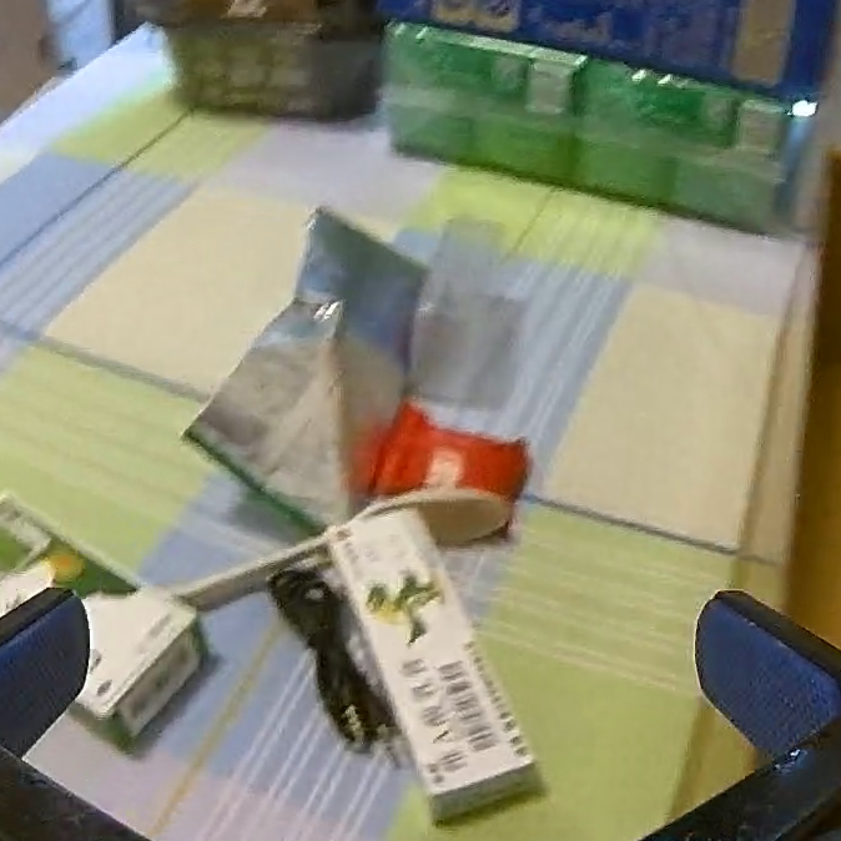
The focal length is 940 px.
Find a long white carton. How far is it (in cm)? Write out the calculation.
Pixel: (438, 670)
Opposite edges: (380, 679), (476, 640)
Apparent span = √((476 - 380)² + (679 - 640)²) = 104 px
Actual span ≈ 3.7 cm
Distance from the camera = focal length × actual span / apparent span = 940 × 3.7 / 104 = 33.4 cm
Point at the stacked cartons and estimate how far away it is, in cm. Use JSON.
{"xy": [595, 10], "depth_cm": 50.0}
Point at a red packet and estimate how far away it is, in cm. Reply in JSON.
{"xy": [446, 464], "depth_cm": 40.0}
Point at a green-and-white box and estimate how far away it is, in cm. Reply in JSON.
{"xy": [130, 646], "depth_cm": 31.7}
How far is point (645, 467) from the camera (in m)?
0.418
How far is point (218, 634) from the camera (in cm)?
35.7
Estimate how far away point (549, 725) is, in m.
0.326
